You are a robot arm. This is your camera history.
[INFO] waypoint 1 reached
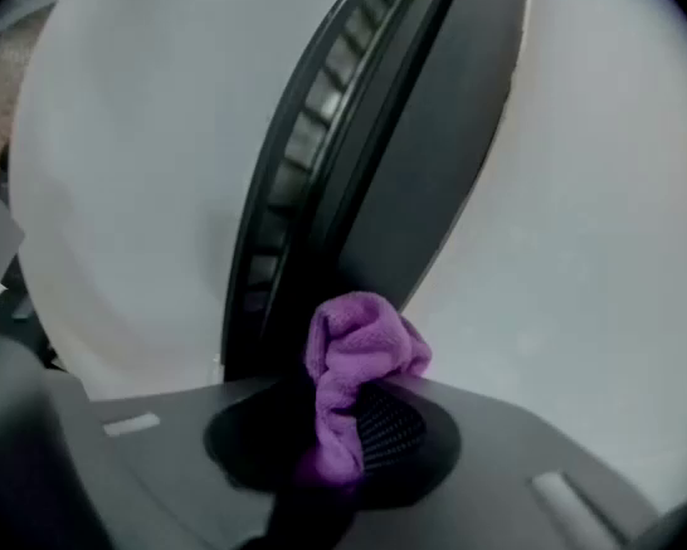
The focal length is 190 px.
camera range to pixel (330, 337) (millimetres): 88
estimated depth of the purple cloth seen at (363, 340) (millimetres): 85
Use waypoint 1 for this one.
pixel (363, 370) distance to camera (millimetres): 80
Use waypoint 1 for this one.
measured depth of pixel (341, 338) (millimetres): 86
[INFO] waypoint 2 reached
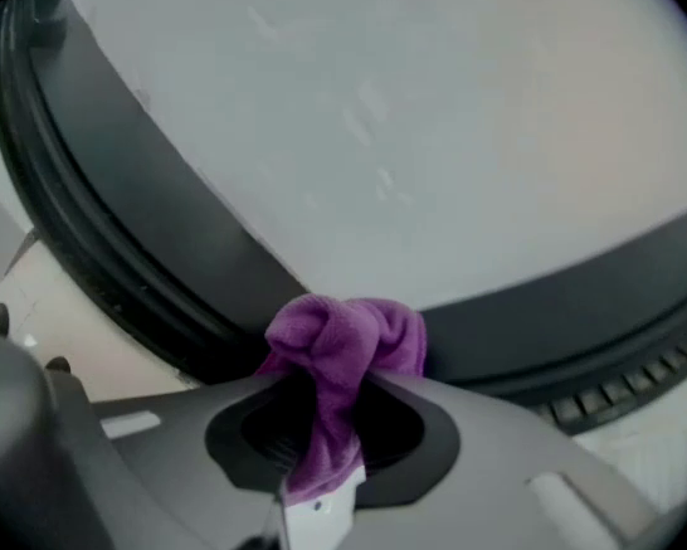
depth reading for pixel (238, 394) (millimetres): 60
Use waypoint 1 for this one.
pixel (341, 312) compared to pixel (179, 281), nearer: pixel (341, 312)
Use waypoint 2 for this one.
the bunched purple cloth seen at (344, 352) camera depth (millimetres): 84
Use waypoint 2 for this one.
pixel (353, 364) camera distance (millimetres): 83
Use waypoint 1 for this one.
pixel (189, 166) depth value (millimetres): 108
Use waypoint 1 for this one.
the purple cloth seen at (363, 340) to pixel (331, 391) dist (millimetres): 28
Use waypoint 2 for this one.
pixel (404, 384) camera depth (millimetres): 74
